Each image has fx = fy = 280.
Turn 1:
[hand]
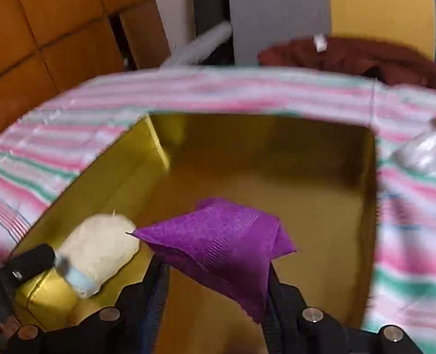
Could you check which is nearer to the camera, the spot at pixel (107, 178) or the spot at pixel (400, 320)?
spot at pixel (400, 320)
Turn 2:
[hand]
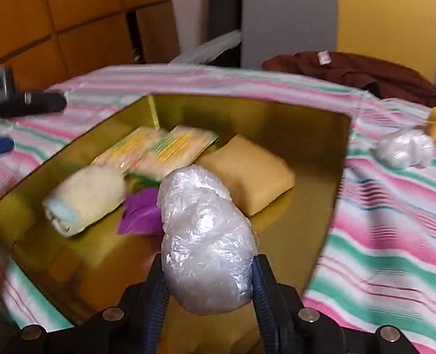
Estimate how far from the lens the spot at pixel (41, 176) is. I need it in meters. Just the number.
0.255
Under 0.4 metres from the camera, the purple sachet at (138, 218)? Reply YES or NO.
YES
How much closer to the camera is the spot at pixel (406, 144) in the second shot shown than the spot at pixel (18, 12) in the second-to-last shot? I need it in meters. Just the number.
0.363
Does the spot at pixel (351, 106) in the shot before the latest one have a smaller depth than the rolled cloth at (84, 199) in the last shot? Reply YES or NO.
NO
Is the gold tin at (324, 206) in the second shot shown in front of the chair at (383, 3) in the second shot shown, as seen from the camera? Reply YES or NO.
YES
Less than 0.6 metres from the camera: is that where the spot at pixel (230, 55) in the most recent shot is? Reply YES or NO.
NO
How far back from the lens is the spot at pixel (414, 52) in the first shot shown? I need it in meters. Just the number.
0.663
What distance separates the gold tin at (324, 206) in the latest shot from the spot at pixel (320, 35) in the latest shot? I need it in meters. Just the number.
0.855
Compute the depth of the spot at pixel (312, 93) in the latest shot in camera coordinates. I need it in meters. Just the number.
0.427
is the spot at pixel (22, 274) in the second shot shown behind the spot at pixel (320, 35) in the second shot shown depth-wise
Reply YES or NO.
NO
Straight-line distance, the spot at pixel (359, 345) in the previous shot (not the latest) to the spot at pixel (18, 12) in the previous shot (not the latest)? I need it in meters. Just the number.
1.066
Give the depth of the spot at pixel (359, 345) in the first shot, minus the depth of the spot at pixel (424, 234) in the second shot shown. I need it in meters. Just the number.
-0.123
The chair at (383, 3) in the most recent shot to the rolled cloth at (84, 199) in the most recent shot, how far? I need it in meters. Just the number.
1.025
